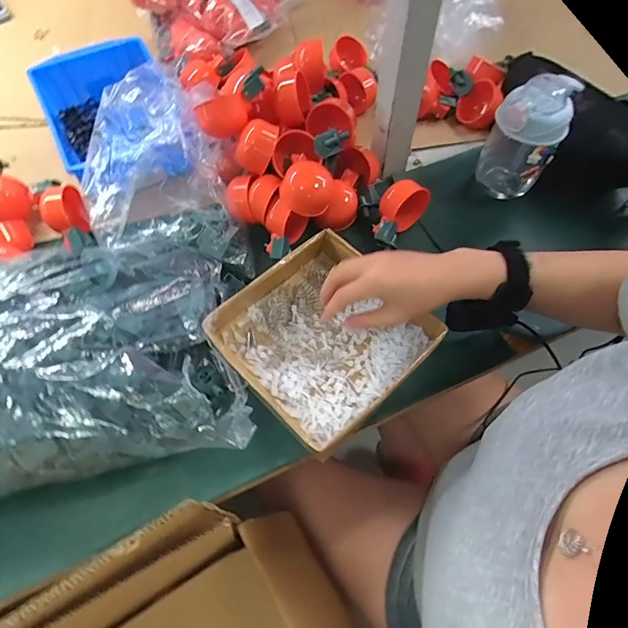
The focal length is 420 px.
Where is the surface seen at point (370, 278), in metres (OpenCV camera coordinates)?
(0.052, -0.033, 0.393)

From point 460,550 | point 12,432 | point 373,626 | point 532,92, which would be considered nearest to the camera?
point 460,550

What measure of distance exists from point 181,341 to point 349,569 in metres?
0.382

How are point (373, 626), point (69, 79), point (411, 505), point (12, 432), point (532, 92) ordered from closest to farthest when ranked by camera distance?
point (12, 432), point (532, 92), point (373, 626), point (411, 505), point (69, 79)

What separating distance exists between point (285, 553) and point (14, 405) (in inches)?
13.19

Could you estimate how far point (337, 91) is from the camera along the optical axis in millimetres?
625

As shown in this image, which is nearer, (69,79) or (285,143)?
(285,143)

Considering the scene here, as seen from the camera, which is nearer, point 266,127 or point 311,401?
point 311,401

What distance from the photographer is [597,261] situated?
0.400 meters

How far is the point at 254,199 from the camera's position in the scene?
523 mm

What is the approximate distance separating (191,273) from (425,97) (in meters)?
0.447

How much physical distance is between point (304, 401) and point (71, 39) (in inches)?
32.26

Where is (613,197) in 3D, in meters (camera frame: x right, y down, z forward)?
(0.402, -0.157, 0.568)

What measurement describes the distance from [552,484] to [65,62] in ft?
2.611

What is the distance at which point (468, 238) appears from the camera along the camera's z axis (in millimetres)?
577

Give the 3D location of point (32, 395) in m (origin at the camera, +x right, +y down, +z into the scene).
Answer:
(-0.237, 0.069, 0.357)

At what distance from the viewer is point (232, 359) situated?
43.0 cm

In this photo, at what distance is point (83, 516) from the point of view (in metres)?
0.415

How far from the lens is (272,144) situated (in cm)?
50.6

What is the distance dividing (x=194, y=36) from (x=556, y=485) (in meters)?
0.785

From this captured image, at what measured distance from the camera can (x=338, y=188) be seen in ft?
1.740

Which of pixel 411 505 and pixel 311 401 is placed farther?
pixel 411 505

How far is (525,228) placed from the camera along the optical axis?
1.870 feet
